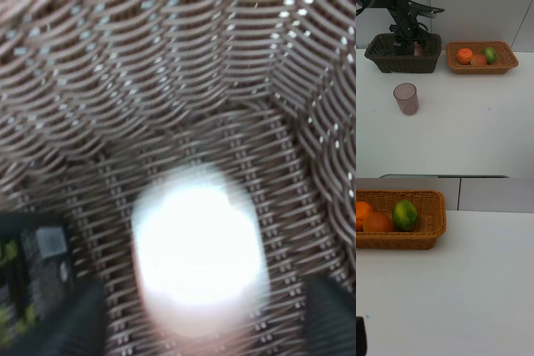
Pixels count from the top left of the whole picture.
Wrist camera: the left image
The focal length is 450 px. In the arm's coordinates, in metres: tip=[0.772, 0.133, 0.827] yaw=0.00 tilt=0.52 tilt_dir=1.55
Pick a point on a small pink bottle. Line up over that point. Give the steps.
Small pink bottle: pixel (200, 255)
Where the gripper would land: (197, 266)
Error right in the picture ≈ 0.001 m
Error up in the picture ≈ 0.005 m
Picture right, in the arm's axes = (cos(yaw), sin(yaw)) = (cos(0.00), sin(0.00)) = (1.000, 0.000)
Picture up, in the arm's axes = (-sin(yaw), cos(yaw)) = (0.000, 1.000)
Move = error right × picture right + error up × picture up = 0.001 × (1.000, 0.000) + 0.005 × (0.000, 1.000) = (0.001, 0.005) m
Goal = tip + move = (0.772, 0.133) + (0.001, 0.005) = (0.773, 0.138) m
Length of the move = √(0.001² + 0.005²) = 0.005 m
Lined up before the move (within 0.02 m)? 0.005 < 0.02, so yes
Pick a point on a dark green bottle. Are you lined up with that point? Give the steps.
Dark green bottle: pixel (15, 278)
Where the gripper would land: (197, 266)
Error right in the picture ≈ -0.059 m
Error up in the picture ≈ 0.002 m
Picture right, in the arm's axes = (cos(yaw), sin(yaw)) = (cos(0.00), sin(0.00)) = (1.000, 0.000)
Picture up, in the arm's axes = (-sin(yaw), cos(yaw)) = (0.000, 1.000)
Move = error right × picture right + error up × picture up = -0.059 × (1.000, 0.000) + 0.002 × (0.000, 1.000) = (-0.059, 0.002) m
Goal = tip + move = (0.772, 0.133) + (-0.059, 0.002) = (0.713, 0.135) m
Length of the move = √((-0.059)² + 0.002²) = 0.059 m
Lined up (within 0.02 m)? 0.059 ≥ 0.02, so no
